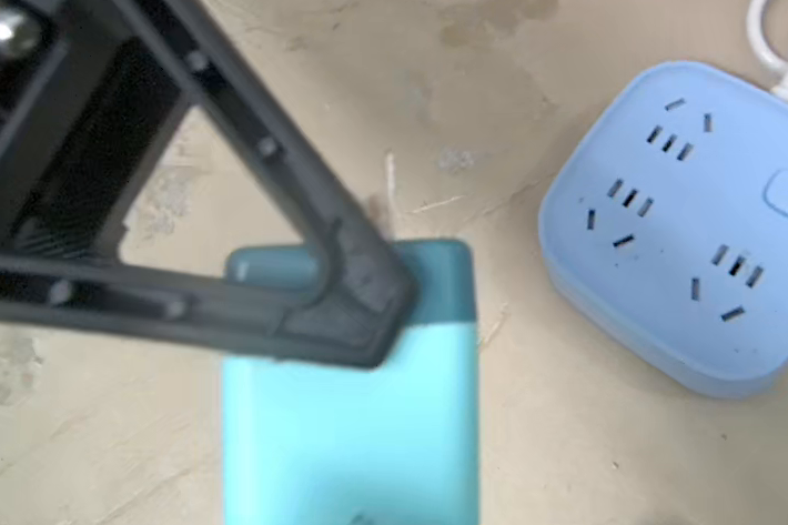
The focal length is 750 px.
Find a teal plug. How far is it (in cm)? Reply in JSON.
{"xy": [351, 444], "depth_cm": 11.5}
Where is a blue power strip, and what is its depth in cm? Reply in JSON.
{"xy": [706, 222], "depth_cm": 25.7}
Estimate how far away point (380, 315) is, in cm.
11.5
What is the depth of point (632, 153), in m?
0.27
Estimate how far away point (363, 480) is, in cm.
11.5
